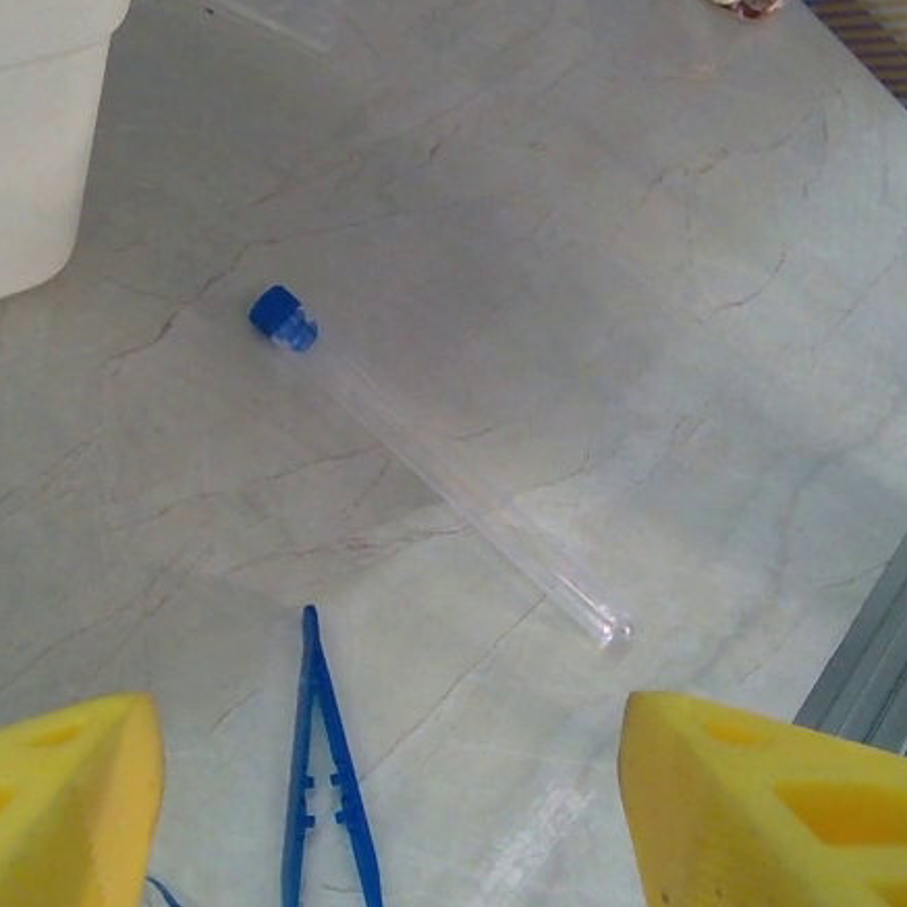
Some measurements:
- Working up from the photo's lower edge, would the loose test tube at pixel (438,478) be met sooner than the blue tweezers at pixel (343,758)?
- No.
- Scanning this photo from top to bottom, which of the blue tweezers at pixel (343,758) or the loose test tube at pixel (438,478) do you reach last?
- The blue tweezers.
